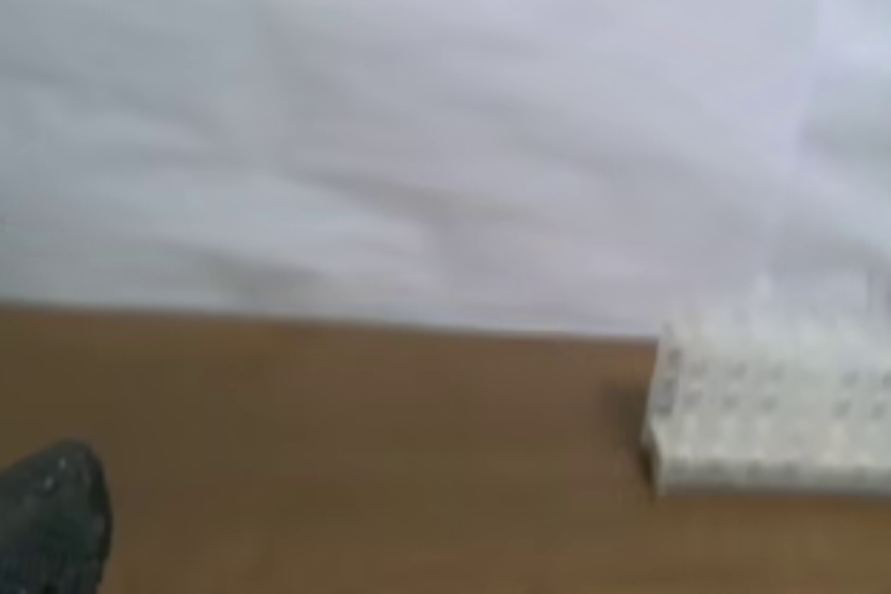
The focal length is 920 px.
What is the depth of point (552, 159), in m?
0.648
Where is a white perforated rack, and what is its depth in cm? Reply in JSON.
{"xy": [807, 397], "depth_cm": 51.3}
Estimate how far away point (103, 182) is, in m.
0.611
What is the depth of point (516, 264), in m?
0.667
